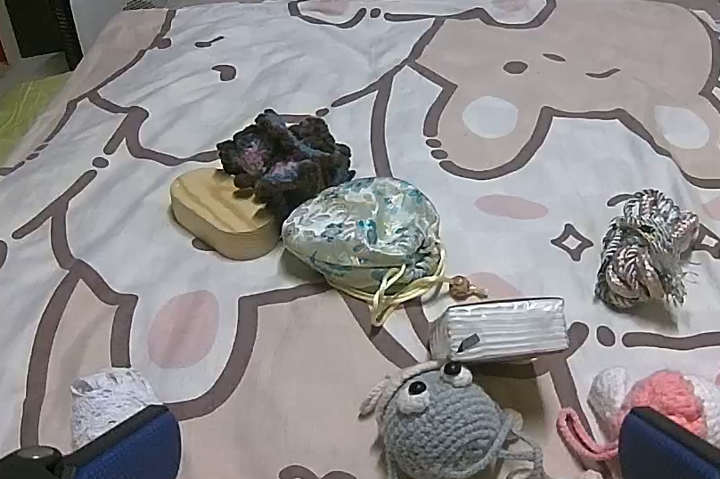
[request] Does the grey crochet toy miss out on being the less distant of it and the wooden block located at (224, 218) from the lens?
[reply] no
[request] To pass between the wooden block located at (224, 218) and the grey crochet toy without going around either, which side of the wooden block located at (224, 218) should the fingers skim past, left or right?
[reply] right
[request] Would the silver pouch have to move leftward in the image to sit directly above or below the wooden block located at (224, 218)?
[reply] yes
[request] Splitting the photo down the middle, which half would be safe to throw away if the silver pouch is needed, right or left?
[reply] left
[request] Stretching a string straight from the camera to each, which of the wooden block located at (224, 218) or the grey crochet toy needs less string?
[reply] the grey crochet toy
